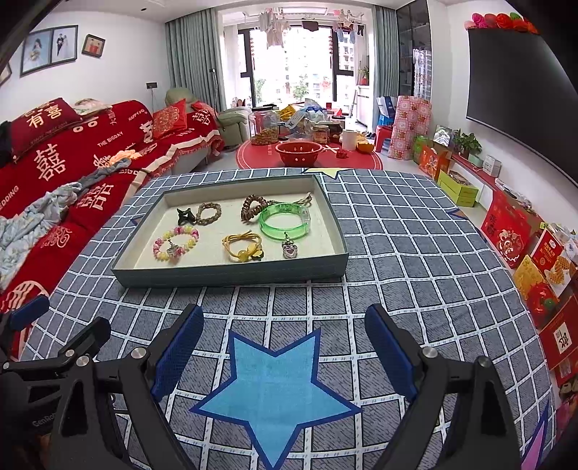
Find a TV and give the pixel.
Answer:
(520, 90)

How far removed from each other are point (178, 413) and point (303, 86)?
4962 mm

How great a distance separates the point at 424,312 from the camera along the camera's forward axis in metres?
0.195

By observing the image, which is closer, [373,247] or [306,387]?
[306,387]

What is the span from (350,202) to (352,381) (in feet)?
0.964

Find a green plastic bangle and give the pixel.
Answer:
(284,221)

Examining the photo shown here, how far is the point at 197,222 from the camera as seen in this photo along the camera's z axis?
33.8 centimetres

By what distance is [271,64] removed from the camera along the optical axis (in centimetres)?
337.3

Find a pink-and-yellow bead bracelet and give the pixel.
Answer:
(176, 242)

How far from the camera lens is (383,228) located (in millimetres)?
309

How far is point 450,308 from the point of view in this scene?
19.3cm

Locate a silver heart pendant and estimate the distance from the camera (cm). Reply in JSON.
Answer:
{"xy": [289, 249], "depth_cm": 27.4}

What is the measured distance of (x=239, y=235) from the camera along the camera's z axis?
29.6 cm

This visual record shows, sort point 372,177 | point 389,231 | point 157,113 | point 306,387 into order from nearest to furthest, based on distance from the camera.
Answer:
point 306,387 → point 389,231 → point 372,177 → point 157,113

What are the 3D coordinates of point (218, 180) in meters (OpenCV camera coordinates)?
(-0.149, -0.155, 0.485)

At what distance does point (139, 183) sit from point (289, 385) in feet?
4.080

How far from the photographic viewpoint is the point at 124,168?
38.84 inches

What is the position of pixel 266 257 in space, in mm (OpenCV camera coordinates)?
(-20, 12, 272)

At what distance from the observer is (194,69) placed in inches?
90.63

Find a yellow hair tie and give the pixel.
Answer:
(242, 247)

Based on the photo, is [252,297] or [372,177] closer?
[252,297]

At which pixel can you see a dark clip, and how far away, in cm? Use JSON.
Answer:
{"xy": [185, 216], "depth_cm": 34.4}

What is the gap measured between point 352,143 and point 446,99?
2026 mm
